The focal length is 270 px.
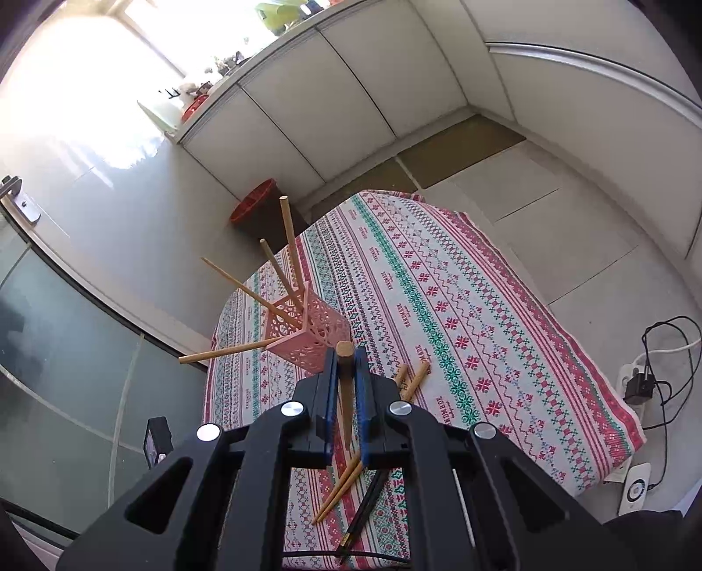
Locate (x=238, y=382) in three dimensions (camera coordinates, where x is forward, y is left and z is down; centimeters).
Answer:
(47.5, 21.0, 18.0)

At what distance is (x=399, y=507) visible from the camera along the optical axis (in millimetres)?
208

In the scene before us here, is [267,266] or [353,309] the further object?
[267,266]

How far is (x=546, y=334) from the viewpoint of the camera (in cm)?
22.5

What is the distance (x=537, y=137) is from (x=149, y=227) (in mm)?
1340

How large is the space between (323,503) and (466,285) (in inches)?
12.81

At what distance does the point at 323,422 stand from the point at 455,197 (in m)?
0.878

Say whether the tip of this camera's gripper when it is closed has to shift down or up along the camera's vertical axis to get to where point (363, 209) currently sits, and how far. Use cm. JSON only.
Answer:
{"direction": "up", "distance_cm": 20.3}

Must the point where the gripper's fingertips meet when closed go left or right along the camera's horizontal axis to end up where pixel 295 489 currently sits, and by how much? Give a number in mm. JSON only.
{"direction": "left", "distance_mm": 69}

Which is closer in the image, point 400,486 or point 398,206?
point 400,486

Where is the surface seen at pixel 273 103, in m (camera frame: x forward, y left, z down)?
(0.910, 0.306, -0.784)

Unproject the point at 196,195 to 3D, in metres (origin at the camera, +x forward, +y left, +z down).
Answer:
(0.968, 0.632, -0.399)

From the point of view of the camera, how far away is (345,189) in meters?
1.241

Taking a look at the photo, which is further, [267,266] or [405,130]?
[405,130]

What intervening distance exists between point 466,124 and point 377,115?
0.430 m

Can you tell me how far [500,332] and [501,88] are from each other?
879 millimetres

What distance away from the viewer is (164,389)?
46.6 centimetres

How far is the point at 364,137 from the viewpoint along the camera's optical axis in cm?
107.9

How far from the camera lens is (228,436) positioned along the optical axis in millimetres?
67

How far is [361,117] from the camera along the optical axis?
1001mm

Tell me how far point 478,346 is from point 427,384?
71 millimetres

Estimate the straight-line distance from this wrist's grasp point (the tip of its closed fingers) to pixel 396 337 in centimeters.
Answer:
21.9

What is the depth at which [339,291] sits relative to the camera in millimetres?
452

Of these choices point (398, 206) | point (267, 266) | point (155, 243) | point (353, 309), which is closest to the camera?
point (353, 309)

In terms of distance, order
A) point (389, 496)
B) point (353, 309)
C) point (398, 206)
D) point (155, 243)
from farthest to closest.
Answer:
point (155, 243), point (398, 206), point (353, 309), point (389, 496)

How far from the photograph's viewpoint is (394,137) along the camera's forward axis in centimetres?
108.8

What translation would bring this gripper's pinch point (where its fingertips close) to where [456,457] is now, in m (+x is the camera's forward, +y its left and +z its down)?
(-0.068, -0.030, 0.011)
